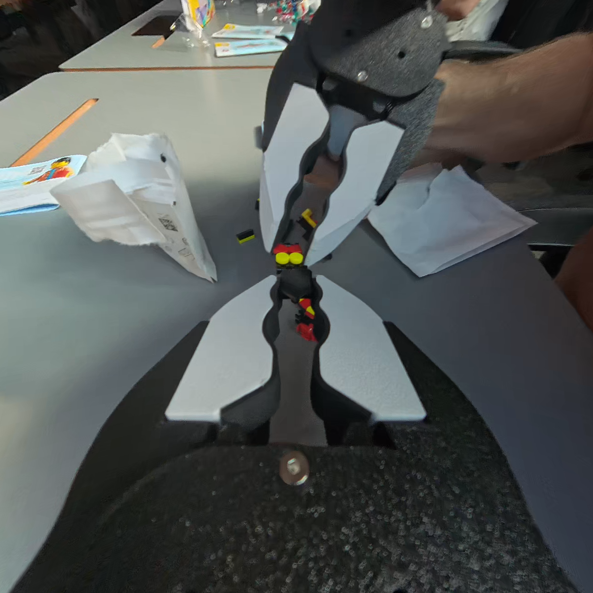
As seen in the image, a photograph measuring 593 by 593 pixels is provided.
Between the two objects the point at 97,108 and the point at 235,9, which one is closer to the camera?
the point at 97,108

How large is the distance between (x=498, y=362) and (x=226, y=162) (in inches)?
14.05

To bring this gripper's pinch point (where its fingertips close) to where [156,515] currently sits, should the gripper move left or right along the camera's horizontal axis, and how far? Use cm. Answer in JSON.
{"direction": "left", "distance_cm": 2.4}

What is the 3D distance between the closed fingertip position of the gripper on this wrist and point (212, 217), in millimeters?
169

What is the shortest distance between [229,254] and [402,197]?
0.189 metres

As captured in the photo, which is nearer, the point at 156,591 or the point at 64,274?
the point at 156,591

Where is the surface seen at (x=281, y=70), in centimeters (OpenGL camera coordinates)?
(-0.8, 12.5, -13.8)

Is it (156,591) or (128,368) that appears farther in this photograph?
(128,368)

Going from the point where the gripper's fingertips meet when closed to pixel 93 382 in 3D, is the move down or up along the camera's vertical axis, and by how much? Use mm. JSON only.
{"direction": "down", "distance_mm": 68}

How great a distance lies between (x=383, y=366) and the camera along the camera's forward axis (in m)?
0.076

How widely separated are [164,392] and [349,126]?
17.7 centimetres

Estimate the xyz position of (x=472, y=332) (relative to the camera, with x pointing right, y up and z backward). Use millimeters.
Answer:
(134, -27, -189)

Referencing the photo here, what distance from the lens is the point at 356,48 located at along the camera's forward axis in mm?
133

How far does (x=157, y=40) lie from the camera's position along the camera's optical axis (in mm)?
664

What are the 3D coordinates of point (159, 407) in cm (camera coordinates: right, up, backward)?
(-3.6, -2.9, -6.5)

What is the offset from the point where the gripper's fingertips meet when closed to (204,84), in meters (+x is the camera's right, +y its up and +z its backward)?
(-0.178, 0.403, -0.340)

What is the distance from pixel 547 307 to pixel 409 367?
0.209 m

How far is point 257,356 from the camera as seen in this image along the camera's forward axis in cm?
8.0

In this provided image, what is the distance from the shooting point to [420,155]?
30.6cm

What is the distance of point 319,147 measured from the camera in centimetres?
14.6

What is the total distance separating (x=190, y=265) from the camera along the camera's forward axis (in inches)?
8.31

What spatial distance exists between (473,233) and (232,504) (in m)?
0.282

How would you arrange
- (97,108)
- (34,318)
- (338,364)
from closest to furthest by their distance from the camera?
1. (338,364)
2. (34,318)
3. (97,108)

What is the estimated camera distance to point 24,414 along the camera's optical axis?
0.521ft

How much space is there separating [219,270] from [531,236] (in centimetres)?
47.5

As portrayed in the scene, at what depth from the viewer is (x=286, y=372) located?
0.173 meters

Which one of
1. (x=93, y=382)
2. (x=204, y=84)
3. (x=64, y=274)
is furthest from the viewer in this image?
(x=204, y=84)
